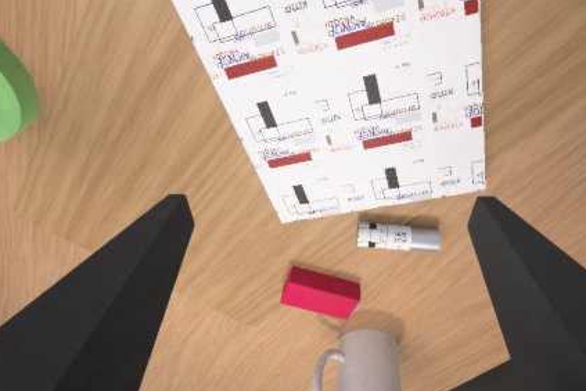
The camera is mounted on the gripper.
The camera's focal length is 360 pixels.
**the battery less than 40 centimetres from the end effector fingertips**
yes

**Approach-axis distance from fingertips to the book, please. (Unit: centimetres) A rough figure will do. Say it as you would aloud.**
thirteen centimetres

**Along the gripper's forward direction, how far do the fingertips have left to the box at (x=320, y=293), in centimetres? A rough figure will do. Say it as you would aloud.**
twelve centimetres

